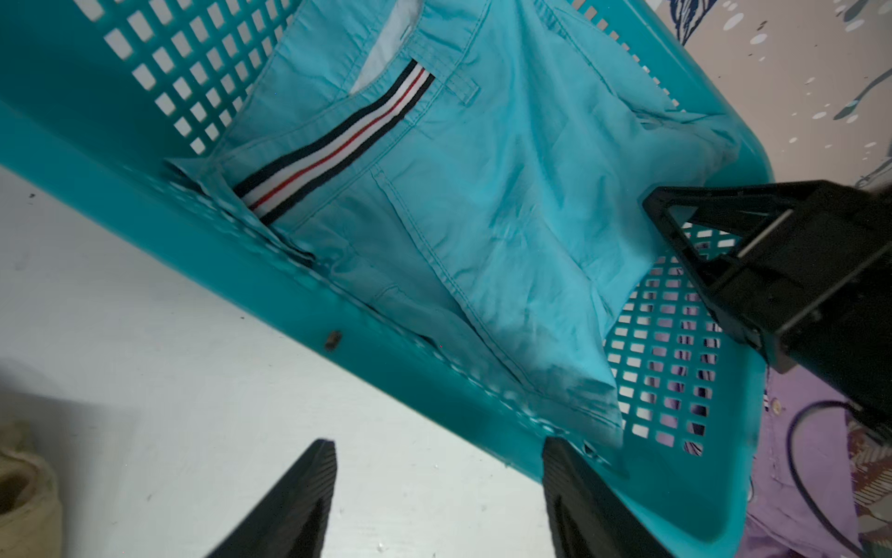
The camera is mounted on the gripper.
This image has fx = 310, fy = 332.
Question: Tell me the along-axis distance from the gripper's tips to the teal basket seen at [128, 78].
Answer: Depth-wise, along the approach, the teal basket lies in front of the fingers by 76mm.

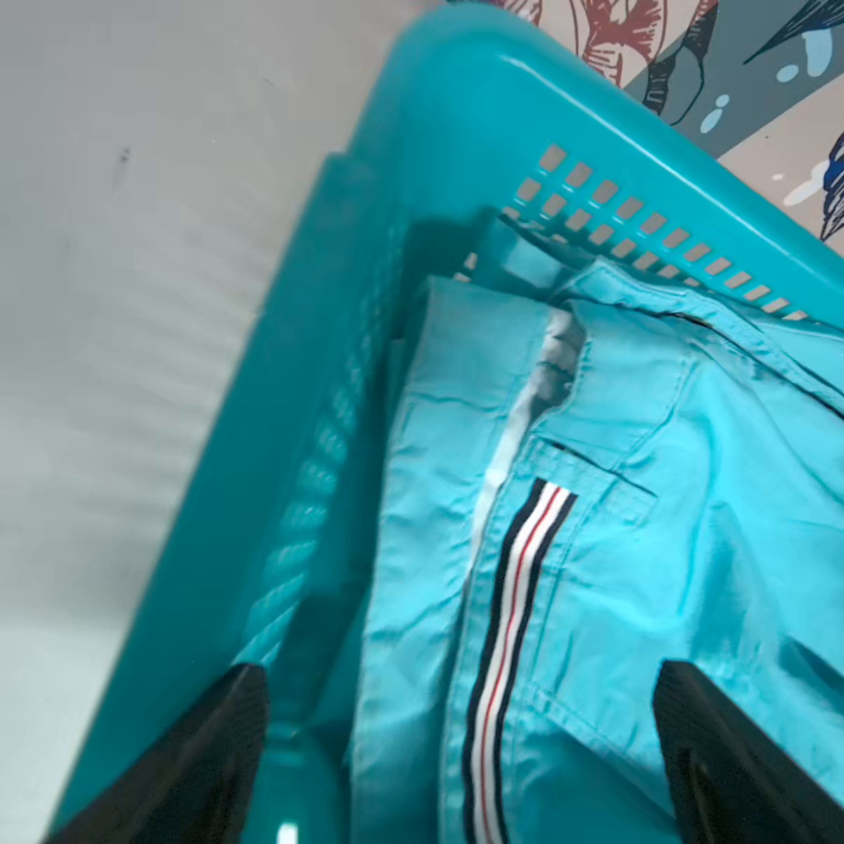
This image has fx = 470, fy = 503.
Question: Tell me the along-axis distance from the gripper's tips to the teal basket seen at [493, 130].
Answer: Depth-wise, along the approach, the teal basket lies in front of the fingers by 101mm.

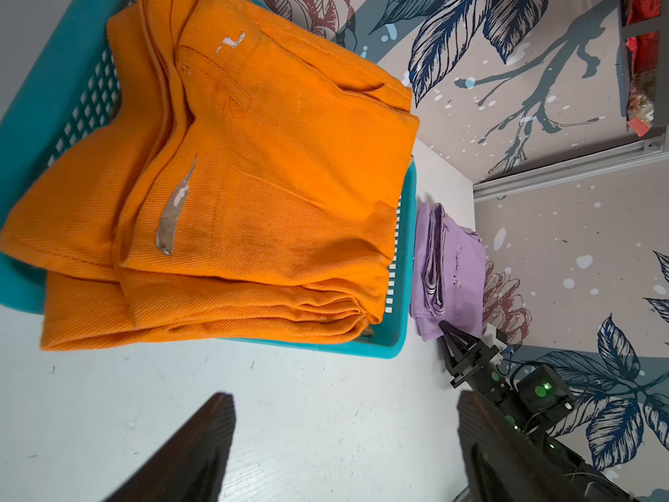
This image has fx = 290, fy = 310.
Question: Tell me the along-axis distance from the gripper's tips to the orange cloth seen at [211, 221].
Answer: Depth-wise, along the approach, the orange cloth lies in front of the fingers by 116mm.

